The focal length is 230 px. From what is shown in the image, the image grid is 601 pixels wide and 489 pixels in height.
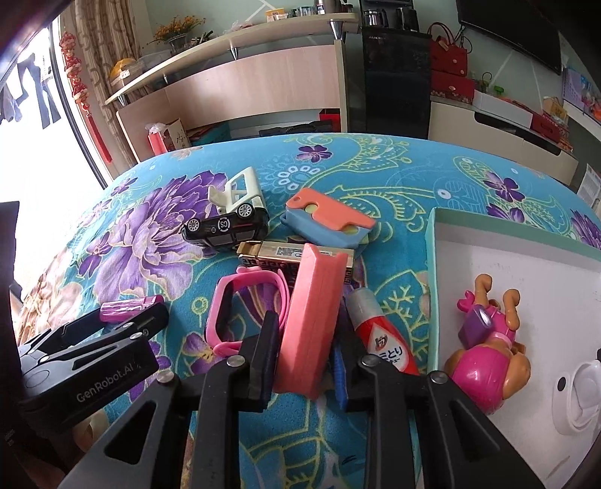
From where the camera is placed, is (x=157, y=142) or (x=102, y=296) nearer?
(x=102, y=296)

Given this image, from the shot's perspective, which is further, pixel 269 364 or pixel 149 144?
pixel 149 144

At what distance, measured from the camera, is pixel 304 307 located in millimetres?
92

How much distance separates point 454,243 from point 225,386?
0.601 ft

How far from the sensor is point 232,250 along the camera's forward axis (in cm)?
18.7

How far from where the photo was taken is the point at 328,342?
91 millimetres

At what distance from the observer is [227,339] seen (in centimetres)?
13.7

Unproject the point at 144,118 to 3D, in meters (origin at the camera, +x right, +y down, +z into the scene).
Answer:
(-0.987, -0.895, 1.017)

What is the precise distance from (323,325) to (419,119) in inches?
48.73

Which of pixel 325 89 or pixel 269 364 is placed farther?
pixel 325 89

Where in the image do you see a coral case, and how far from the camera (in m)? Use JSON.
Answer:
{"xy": [309, 319], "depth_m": 0.091}

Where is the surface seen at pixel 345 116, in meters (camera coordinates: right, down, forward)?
(0.179, -0.562, 0.771)

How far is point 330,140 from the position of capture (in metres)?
0.283

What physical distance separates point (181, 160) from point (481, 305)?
0.445m

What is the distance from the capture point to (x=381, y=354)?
0.104 meters

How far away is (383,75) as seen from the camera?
774 mm

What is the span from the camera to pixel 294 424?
99mm

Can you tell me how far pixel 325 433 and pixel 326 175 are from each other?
0.745 feet

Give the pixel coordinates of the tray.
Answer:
(526, 286)
